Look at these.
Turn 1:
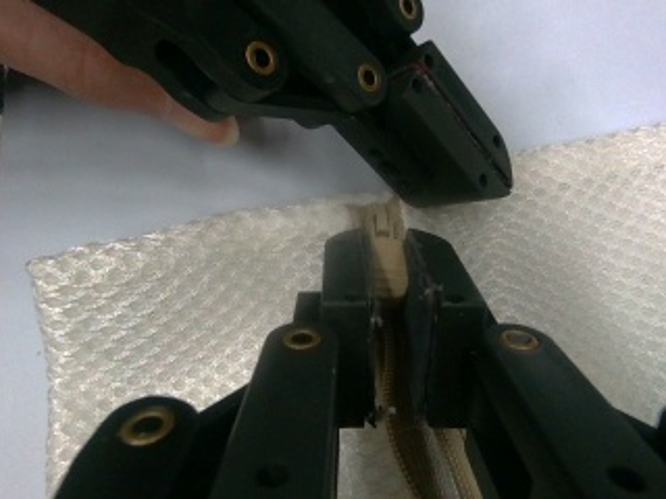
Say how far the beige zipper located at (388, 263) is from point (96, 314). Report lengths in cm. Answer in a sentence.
The segment joining the beige zipper located at (388, 263) and point (96, 314) has a length of 7.5cm.
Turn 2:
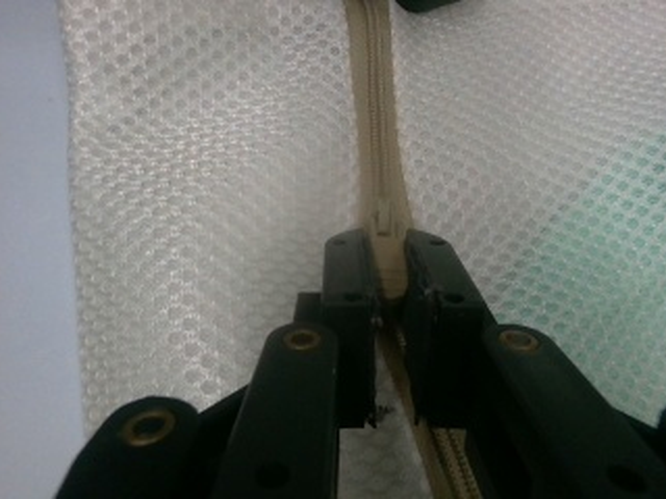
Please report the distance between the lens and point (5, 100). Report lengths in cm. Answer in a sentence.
In this image, the depth of point (5, 100) is roughly 12.5cm.
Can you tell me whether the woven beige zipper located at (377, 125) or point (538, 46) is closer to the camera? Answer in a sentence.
Out of the woven beige zipper located at (377, 125) and point (538, 46), closest to the camera is the woven beige zipper located at (377, 125).
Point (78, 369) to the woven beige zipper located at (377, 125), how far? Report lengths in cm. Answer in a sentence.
The vector from point (78, 369) to the woven beige zipper located at (377, 125) has a length of 9.5cm.
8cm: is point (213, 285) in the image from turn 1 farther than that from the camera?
yes
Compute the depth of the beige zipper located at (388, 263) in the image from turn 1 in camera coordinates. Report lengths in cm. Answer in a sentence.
The beige zipper located at (388, 263) in the image from turn 1 appears at a camera distance of 9.4cm.
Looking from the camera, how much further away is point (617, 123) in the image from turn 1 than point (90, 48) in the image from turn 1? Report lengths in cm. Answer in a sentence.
Point (617, 123) in the image from turn 1 is farther from the camera than point (90, 48) in the image from turn 1 by 4.3cm.
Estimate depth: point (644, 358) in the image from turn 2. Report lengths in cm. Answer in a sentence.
From where the picture was taken, point (644, 358) in the image from turn 2 is about 11.4cm away.
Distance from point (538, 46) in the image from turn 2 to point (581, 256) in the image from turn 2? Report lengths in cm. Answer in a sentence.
The vector from point (581, 256) in the image from turn 2 to point (538, 46) in the image from turn 2 has a length of 6.7cm.
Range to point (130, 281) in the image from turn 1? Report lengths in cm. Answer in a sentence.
Point (130, 281) in the image from turn 1 has a depth from the camera of 11.7cm.
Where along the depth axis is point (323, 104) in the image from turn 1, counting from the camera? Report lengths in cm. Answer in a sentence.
Along the camera's viewing axis, point (323, 104) in the image from turn 1 is 8.4cm out.
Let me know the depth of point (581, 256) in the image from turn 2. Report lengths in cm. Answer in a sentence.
Point (581, 256) in the image from turn 2 is at a depth of 12.1cm.
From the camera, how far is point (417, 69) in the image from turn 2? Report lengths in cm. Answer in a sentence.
In camera coordinates, point (417, 69) in the image from turn 2 has a depth of 13.4cm.
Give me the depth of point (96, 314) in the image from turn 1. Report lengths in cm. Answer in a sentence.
From the look of it, point (96, 314) in the image from turn 1 is 11.4cm from the camera.
